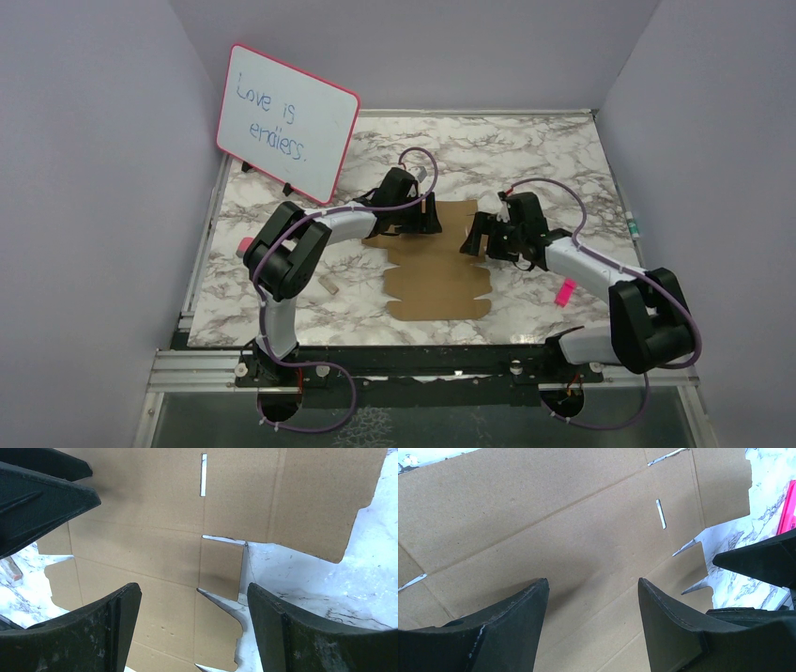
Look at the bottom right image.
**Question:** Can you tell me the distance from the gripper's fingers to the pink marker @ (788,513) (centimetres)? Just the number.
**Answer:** 37.4

